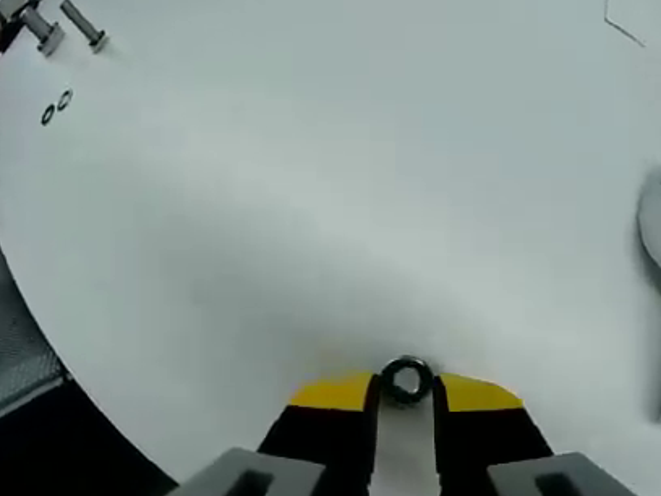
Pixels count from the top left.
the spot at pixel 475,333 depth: 12.1 centimetres.
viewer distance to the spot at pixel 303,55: 15.6 centimetres.
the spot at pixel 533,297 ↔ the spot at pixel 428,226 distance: 5.3 centimetres.
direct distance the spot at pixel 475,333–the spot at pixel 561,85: 13.0 centimetres.
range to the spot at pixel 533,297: 11.8 centimetres.
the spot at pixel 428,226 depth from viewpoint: 13.1 centimetres.
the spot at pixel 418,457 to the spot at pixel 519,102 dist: 16.5 centimetres.
